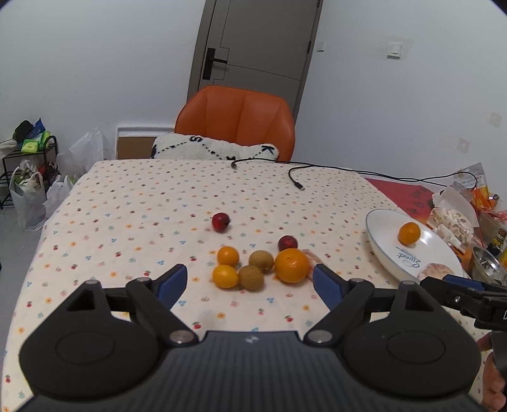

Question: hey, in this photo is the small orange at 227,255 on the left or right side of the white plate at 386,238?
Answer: left

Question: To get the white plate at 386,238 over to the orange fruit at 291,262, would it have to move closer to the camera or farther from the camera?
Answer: closer

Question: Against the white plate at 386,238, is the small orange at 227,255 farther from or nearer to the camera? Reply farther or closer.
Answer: closer

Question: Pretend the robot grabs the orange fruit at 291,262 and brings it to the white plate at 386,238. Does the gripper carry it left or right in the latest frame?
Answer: right

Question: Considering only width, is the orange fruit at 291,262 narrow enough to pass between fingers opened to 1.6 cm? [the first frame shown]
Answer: no

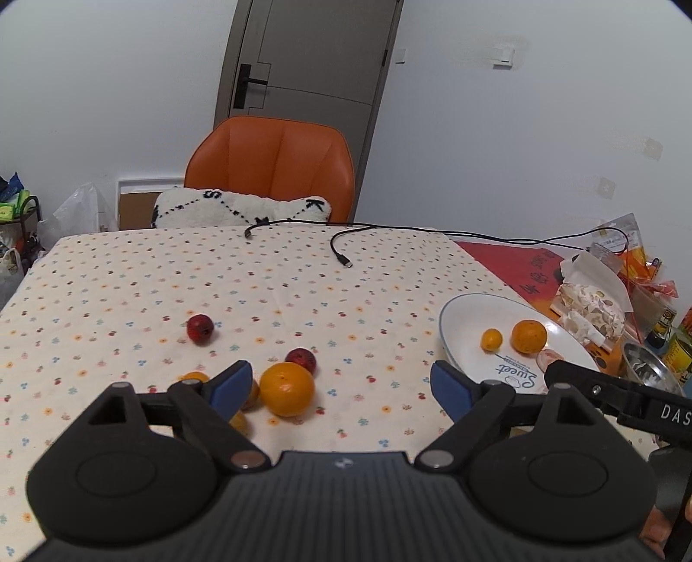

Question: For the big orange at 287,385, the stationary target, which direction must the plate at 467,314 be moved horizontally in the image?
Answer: left

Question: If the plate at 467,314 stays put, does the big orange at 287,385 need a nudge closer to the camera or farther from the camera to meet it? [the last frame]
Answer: farther

